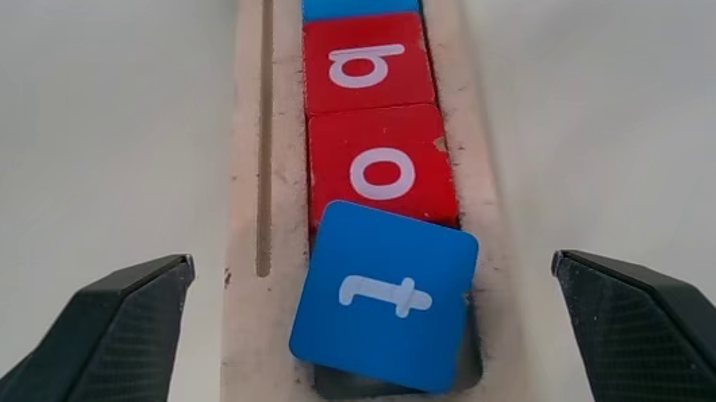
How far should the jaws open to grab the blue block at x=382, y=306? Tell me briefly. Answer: Roughly 3.1 centimeters.
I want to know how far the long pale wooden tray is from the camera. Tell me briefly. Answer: Its depth is about 10.8 centimeters.
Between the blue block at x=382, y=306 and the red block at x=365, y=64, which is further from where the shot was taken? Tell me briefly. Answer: It would be the red block.
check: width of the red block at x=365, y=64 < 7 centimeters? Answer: Yes.
